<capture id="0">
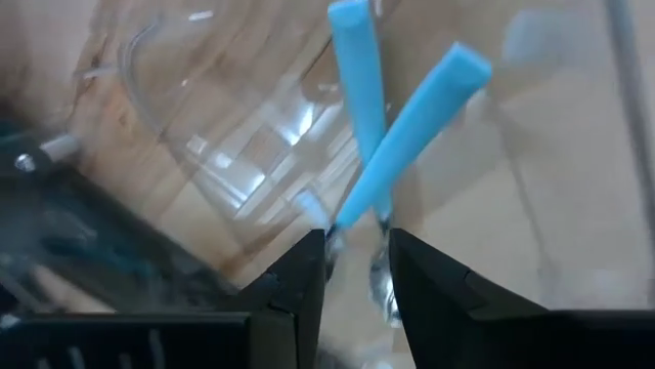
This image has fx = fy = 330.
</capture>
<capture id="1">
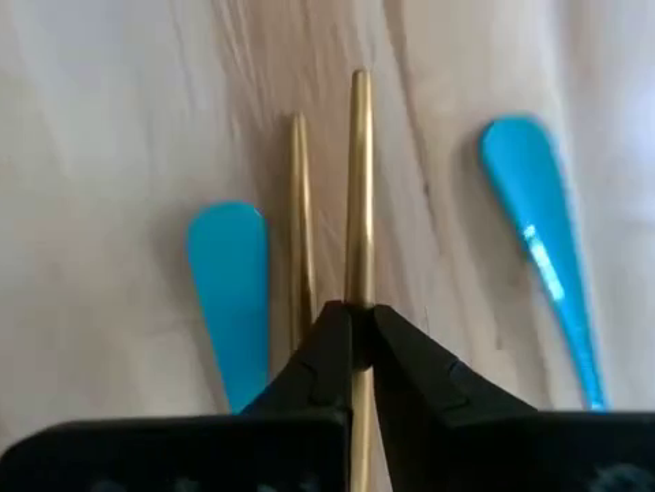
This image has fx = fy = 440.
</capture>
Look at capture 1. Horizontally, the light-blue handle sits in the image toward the left.
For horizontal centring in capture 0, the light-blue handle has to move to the left.
